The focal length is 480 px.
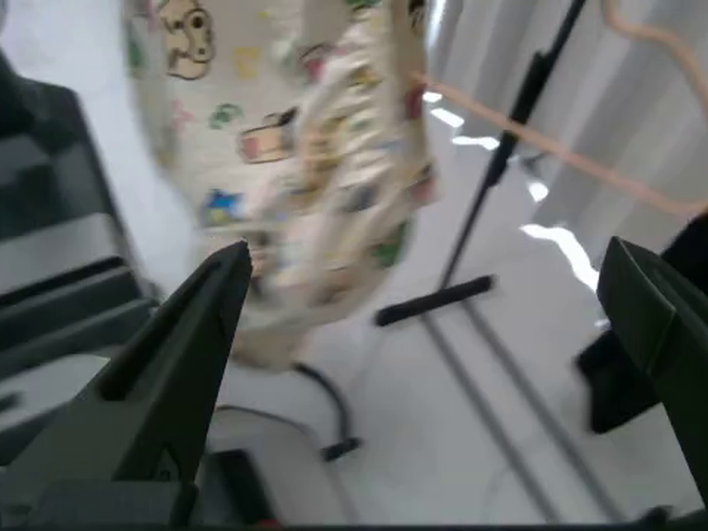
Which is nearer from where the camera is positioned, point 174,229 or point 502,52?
point 174,229

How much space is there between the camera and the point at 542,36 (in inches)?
60.50

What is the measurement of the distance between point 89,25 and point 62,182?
2.028 metres

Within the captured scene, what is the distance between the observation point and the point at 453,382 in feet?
3.936

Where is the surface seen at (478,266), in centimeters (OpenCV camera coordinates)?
(39.3, 0.3, 146.3)

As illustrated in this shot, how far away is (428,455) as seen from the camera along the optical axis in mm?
1077

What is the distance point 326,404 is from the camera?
1.127 metres

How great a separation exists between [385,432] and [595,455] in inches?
20.46

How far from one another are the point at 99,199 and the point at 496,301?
3.828ft

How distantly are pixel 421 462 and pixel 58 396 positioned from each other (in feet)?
2.935

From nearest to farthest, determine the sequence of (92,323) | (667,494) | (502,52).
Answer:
(92,323) → (667,494) → (502,52)

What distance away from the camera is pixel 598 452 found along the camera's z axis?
3.660 ft

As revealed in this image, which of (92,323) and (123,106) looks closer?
(92,323)

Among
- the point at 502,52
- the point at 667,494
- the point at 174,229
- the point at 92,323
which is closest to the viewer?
the point at 92,323

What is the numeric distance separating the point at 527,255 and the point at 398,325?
1.732 feet

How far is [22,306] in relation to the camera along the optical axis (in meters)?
0.358

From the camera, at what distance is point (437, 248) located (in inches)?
58.57

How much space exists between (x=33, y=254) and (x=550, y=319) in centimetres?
129.5

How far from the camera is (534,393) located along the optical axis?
1.202 m

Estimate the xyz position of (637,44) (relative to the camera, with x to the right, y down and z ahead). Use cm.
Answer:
(74.0, -57.5, 117.2)

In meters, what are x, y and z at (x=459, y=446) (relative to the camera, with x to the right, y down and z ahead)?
(0.250, 0.426, 1.099)

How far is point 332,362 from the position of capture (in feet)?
3.938

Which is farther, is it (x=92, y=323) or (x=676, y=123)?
(x=676, y=123)
